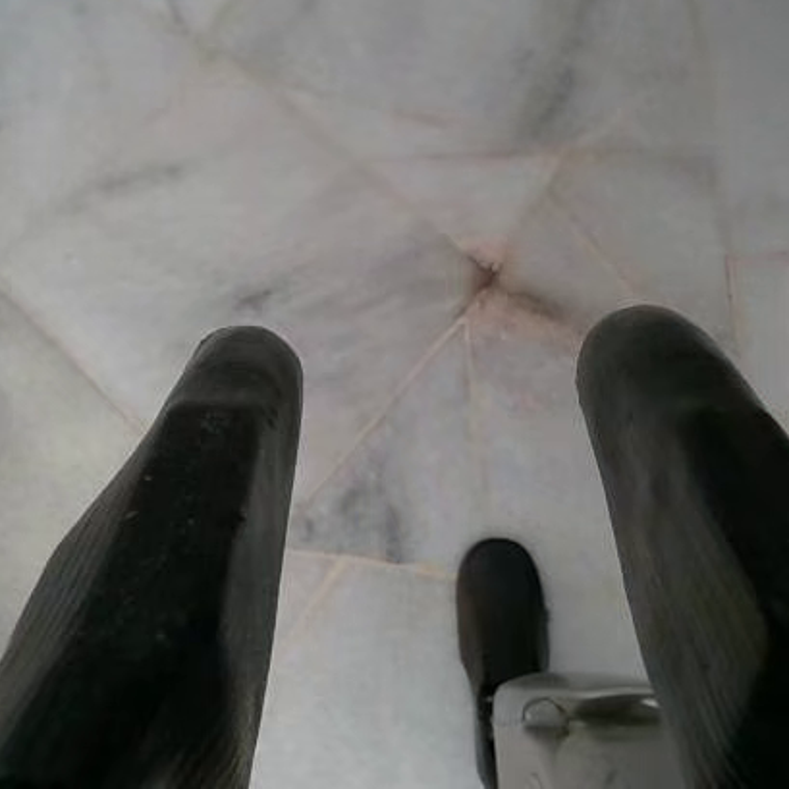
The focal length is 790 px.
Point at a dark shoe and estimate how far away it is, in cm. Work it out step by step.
Pixel: (504, 620)
Edges: (463, 663), (546, 663)
Size in pixels = 546 - 463 = 83 px
Real size ~ 6.4 cm
Depth = focal length * real size / size in pixels = 790 * 6.4 / 83 = 60.9 cm
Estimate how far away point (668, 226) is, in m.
0.72
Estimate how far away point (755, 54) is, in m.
0.80
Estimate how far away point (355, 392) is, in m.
0.68
